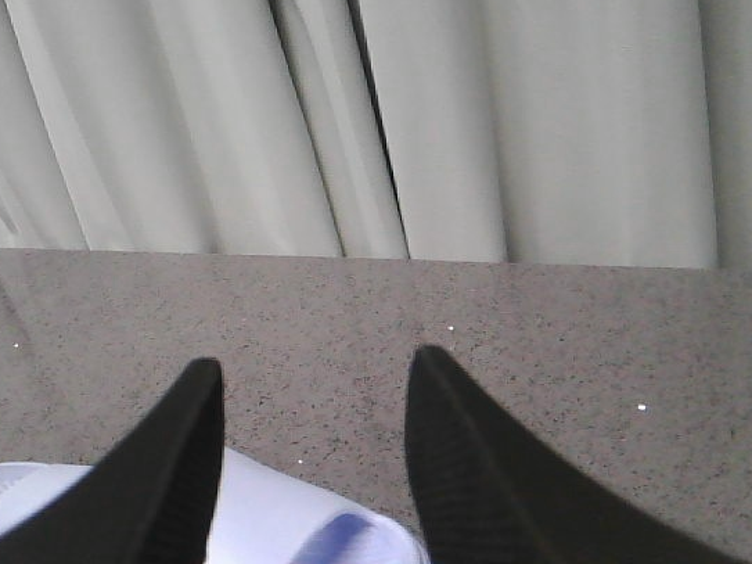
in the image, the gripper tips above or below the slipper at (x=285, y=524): Above.
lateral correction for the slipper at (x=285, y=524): Left.
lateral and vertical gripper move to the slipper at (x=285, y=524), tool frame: Left by 1.2 centimeters, then down by 16.0 centimeters.
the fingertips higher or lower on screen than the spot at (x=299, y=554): Higher.
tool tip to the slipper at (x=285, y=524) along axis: 13.4 centimeters.
